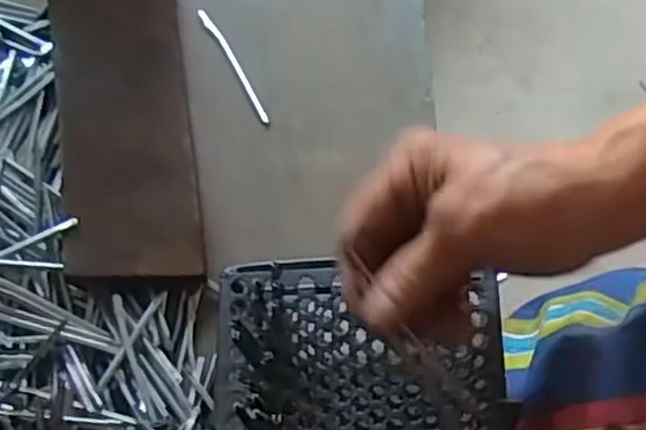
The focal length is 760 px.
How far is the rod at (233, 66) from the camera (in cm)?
54.3
